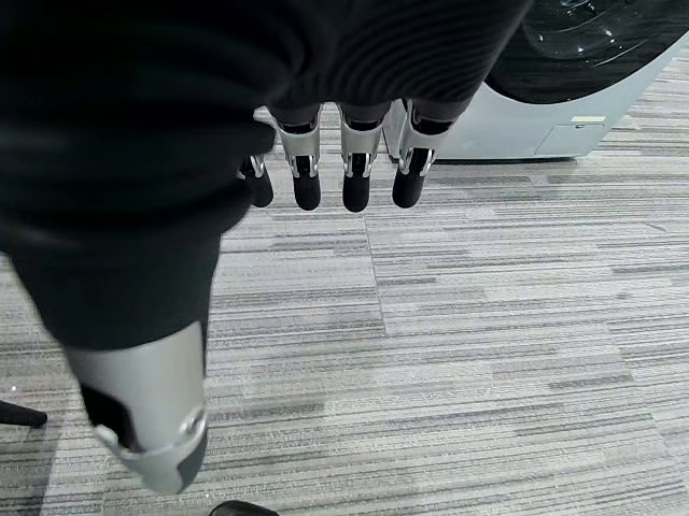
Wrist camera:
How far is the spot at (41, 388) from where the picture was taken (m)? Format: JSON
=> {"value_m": 0.547}
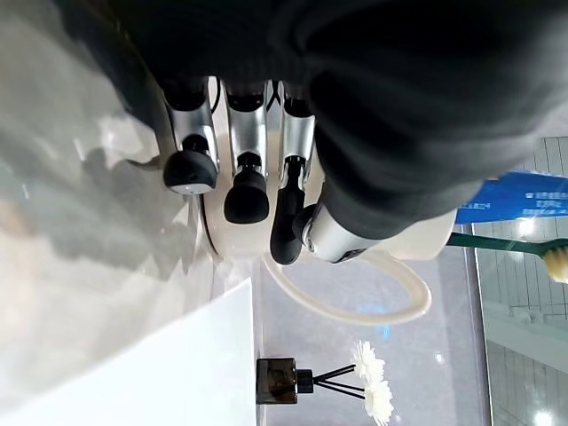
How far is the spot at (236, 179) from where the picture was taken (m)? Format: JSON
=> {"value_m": 0.146}
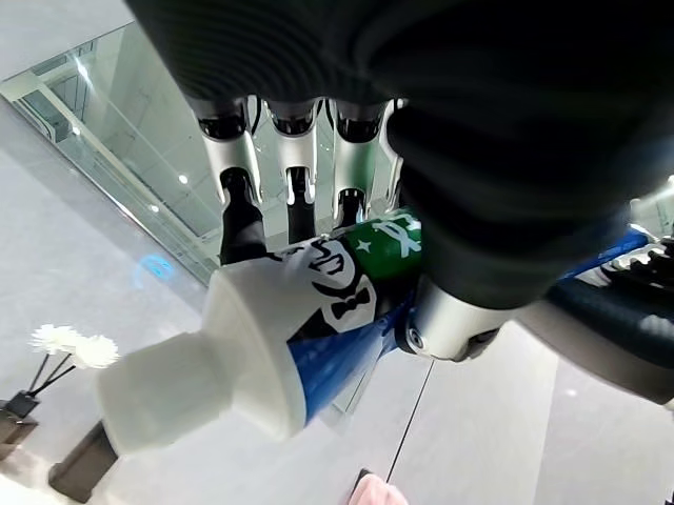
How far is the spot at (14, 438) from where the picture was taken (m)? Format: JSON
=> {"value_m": 0.433}
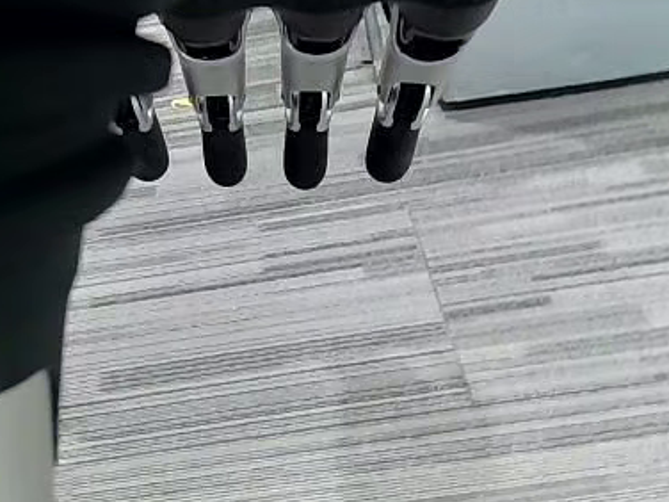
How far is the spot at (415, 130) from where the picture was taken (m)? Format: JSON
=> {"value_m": 0.160}
